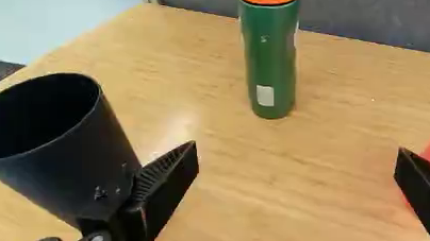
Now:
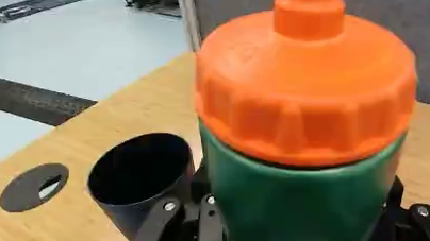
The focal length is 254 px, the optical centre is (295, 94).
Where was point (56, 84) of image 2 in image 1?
[15, 56]
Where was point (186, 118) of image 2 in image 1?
[138, 73]
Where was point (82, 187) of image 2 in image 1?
hidden
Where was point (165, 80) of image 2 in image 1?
[115, 33]
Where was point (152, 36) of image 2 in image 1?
[117, 0]
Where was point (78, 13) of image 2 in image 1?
out of view
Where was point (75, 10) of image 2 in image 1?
out of view
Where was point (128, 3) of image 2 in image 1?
out of view
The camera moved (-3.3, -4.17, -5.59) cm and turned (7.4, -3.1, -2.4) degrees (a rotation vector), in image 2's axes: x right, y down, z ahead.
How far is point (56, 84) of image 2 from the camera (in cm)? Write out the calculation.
Match in image 1: (15, 56)
Lens distortion: too large to triangulate
Depth by eye ≈ 189.6 cm
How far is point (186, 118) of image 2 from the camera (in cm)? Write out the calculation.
Match in image 1: (138, 73)
Lens distortion: small
Without the rotation = (138, 73) rotated by (-7.4, 3.1, 2.4) degrees = (157, 100)
Shift in x = 157 − 186 = -29 px
Pixels from centre = 157 − 295 = -138 px
Depth = (focal length × move right − pixels from centre × move ahead) ÷ shift = (254 × (-3.3) − (-138) × (-5.59)) ÷ (-29) = (-838.2 − 771.42) ÷ (-29) = -1609.62 ÷ (-29) = 55.5 cm
